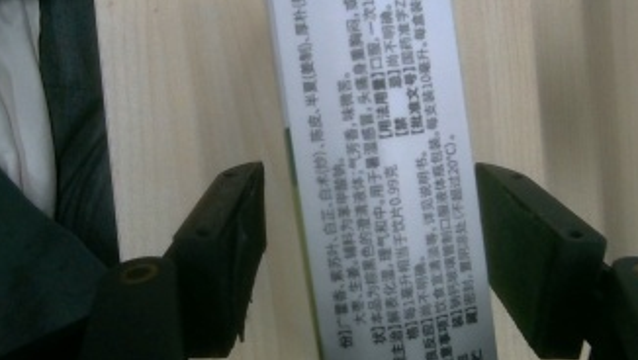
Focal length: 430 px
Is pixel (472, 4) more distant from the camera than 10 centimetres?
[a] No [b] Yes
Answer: [b]
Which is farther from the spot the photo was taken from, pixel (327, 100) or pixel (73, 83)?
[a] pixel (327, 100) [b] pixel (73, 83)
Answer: [b]
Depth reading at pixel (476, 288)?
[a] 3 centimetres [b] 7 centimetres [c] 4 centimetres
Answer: [b]
